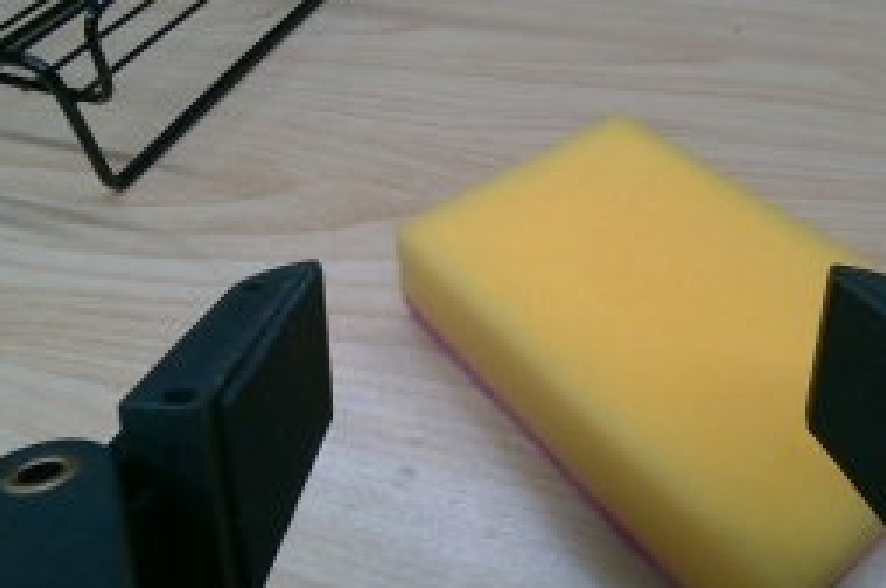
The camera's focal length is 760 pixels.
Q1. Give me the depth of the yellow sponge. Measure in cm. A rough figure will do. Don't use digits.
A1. sixteen centimetres

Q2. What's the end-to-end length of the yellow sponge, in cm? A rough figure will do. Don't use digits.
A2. eleven centimetres

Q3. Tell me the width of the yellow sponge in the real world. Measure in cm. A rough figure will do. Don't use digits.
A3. seven centimetres

